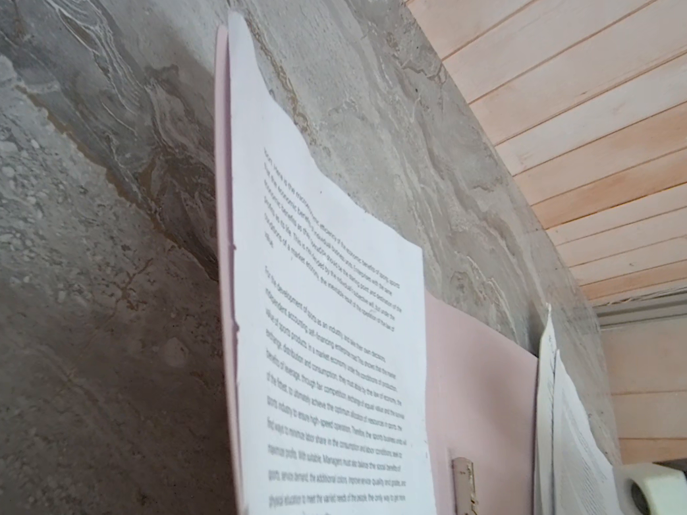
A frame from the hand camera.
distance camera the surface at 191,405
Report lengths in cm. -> 15.0
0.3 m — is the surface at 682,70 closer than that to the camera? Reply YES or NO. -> NO
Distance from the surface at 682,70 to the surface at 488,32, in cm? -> 20.9
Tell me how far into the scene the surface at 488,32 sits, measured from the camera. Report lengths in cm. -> 52.2
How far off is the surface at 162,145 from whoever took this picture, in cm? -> 17.0
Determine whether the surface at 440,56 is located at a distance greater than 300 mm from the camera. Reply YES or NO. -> YES
